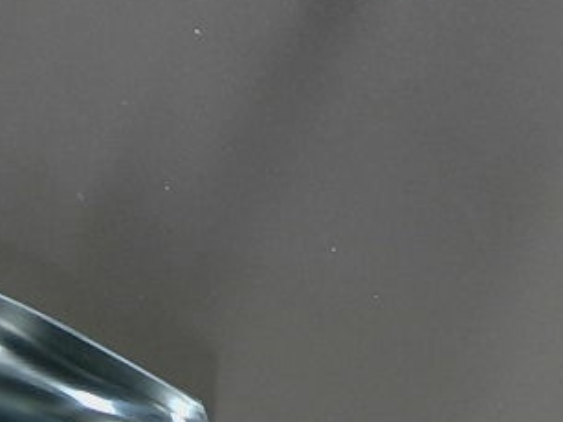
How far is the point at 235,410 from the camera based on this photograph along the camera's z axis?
1.070ft

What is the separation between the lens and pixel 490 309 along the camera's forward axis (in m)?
0.343

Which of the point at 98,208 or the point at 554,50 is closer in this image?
the point at 98,208

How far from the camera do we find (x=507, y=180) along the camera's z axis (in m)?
0.349

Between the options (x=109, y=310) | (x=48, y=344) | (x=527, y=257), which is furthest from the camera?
(x=527, y=257)

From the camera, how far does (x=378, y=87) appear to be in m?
0.345

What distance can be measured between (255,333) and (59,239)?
8.4 cm

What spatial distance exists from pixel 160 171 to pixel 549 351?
0.550 ft

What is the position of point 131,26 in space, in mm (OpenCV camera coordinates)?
(-60, -74, 333)

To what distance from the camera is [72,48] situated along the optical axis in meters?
0.329

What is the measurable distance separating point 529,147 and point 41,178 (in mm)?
194

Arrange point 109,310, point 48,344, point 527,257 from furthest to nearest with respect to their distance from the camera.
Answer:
point 527,257 > point 109,310 > point 48,344

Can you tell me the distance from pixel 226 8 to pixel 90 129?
7.3 cm

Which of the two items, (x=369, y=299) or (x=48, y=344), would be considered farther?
(x=369, y=299)

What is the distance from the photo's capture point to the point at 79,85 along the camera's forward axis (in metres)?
0.328

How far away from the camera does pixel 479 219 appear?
13.62 inches

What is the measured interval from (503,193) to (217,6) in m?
0.136

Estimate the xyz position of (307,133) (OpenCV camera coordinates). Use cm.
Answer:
(1.0, -3.1, 33.9)

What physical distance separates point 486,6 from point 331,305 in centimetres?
13.8

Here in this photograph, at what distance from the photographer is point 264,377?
0.329m

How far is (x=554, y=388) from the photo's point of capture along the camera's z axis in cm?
34.4

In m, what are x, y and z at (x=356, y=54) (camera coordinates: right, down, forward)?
(0.030, -0.063, 0.345)
